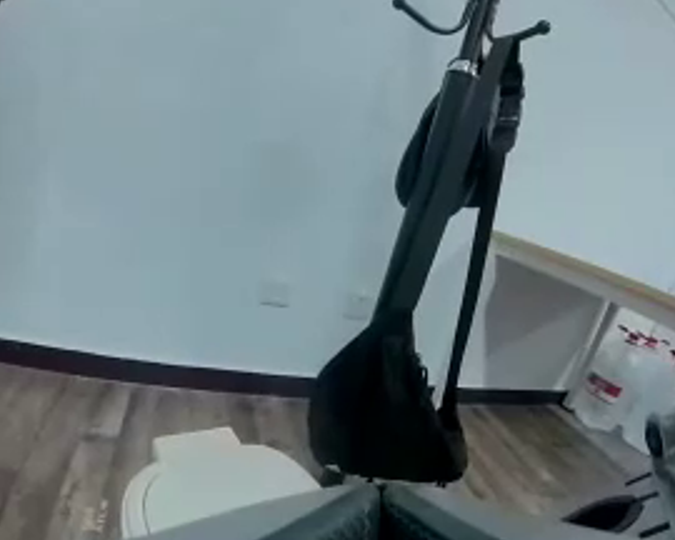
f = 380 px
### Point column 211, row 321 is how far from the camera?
About 47.6in.

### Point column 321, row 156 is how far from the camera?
About 46.0in.

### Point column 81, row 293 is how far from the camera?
About 42.2in.

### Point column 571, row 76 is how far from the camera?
About 52.0in.

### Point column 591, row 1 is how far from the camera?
About 49.1in.

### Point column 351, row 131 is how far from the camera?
About 46.1in.

